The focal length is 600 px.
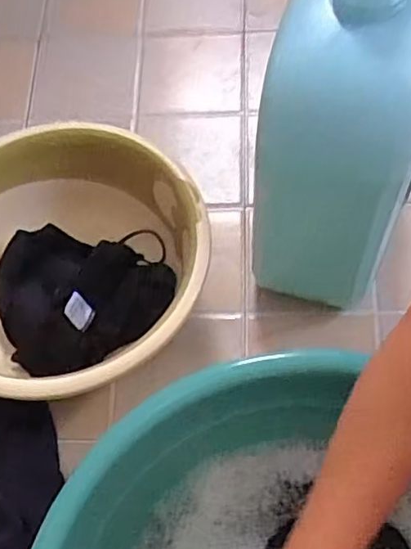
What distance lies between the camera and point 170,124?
854 millimetres

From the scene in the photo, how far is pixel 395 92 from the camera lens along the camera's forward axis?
0.48 m

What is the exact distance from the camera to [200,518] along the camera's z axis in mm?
528

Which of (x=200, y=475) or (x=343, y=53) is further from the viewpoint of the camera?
(x=200, y=475)

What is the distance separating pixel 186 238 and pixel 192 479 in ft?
0.81

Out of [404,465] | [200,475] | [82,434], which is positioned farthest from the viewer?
[82,434]

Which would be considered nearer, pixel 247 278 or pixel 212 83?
pixel 247 278

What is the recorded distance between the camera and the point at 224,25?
93.1cm

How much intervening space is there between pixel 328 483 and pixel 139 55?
0.69m

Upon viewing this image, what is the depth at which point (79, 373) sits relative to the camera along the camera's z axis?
0.56 m

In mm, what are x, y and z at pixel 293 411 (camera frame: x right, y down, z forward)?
(79, 122, 518)

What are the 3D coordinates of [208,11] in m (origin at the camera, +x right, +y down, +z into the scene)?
(0.004, -0.362, 0.913)

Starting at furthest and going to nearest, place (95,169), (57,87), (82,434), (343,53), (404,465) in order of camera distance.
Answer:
(57,87) → (95,169) → (82,434) → (343,53) → (404,465)

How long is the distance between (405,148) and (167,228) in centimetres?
29.8

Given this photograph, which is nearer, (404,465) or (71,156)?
(404,465)

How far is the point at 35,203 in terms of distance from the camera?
73.0cm

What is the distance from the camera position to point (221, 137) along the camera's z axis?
2.790ft

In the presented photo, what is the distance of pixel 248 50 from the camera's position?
0.92 metres

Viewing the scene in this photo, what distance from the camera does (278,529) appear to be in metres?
0.51

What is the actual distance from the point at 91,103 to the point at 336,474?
0.66 metres

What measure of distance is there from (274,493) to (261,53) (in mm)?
647

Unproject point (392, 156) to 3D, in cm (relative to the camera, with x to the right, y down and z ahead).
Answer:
(15.5, -9.4, 52.0)

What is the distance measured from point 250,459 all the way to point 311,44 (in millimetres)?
353
